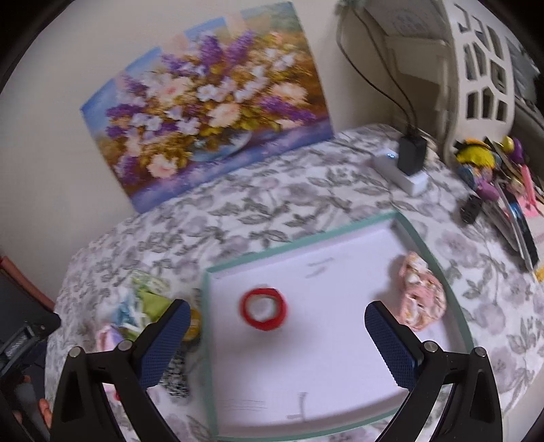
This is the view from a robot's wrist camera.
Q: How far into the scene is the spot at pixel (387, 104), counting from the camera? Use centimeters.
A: 48.7 cm
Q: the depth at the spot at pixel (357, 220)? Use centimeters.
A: 30.9 cm
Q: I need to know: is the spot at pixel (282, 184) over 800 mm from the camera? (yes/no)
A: no
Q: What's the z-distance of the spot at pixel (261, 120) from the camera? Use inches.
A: 17.2 in
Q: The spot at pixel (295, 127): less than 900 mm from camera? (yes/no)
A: yes
